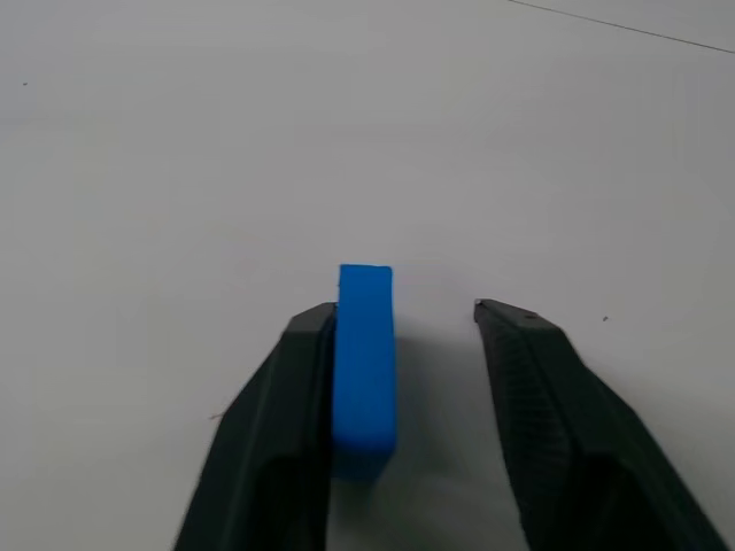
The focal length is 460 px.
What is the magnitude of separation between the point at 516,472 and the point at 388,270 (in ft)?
0.137

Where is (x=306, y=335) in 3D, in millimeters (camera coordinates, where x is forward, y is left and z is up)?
(74, 9, -10)

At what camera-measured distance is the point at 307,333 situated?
0.075m

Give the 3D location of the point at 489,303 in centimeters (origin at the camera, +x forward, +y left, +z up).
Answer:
(8.9, -2.5, -0.6)

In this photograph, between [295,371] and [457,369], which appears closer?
[295,371]

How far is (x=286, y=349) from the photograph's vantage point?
0.233 ft

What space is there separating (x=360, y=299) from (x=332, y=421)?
0.94 inches

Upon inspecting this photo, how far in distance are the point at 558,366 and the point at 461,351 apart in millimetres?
30

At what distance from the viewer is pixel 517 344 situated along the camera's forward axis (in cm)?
7.5

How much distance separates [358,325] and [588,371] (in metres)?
0.037

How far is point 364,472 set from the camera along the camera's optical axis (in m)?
0.078

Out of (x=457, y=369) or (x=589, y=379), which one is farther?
(x=457, y=369)

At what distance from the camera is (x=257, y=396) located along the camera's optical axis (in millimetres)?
65

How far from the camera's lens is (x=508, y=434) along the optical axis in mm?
79

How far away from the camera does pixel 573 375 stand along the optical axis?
2.58 inches

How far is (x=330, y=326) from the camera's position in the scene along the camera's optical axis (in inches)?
3.24
